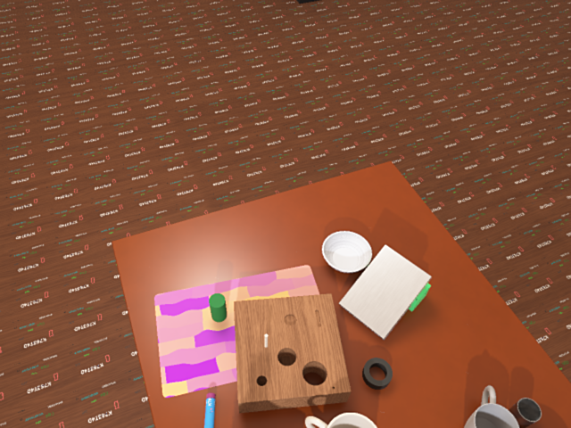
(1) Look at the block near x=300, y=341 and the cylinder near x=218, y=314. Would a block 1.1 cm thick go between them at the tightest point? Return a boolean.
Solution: True
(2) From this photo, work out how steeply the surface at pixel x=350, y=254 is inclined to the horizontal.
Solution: About 2 degrees.
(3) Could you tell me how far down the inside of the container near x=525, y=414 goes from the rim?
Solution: About 3.9 cm.
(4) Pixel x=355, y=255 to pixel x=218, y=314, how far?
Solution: About 32.5 cm.
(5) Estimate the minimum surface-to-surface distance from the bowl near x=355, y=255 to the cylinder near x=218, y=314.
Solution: About 22.6 cm.
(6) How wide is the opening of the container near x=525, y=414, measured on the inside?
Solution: About 3.6 cm.
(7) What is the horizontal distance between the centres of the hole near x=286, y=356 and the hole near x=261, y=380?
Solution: About 6.0 cm.
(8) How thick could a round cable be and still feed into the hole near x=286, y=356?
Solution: About 3.3 cm.
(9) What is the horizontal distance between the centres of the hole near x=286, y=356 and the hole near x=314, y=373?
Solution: About 5.5 cm.
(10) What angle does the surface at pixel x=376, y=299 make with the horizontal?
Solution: About 24 degrees.
